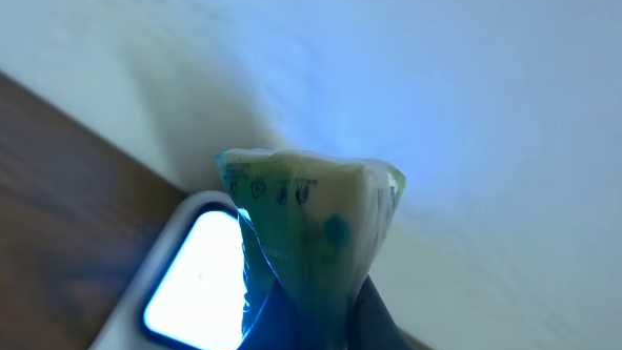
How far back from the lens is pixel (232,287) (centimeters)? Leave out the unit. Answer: 21.2
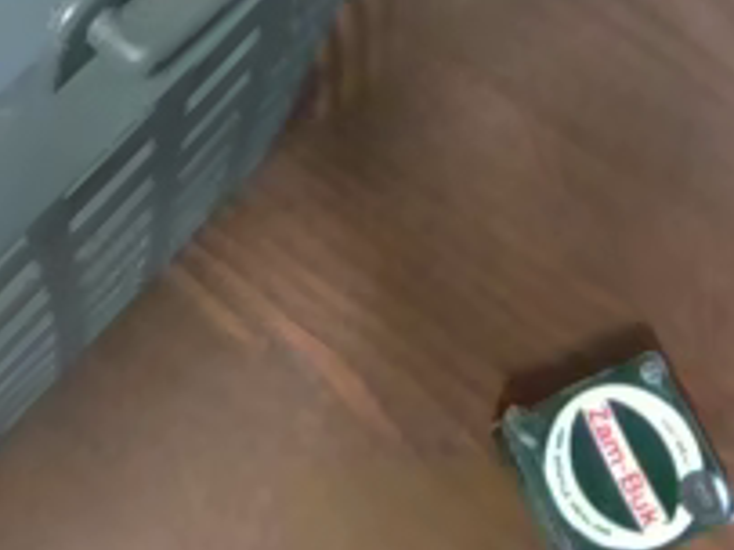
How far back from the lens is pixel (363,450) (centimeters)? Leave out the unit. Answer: 42.3
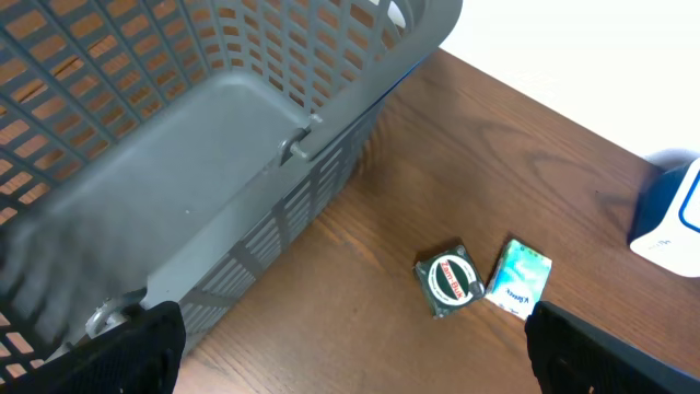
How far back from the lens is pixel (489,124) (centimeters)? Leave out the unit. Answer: 51.3
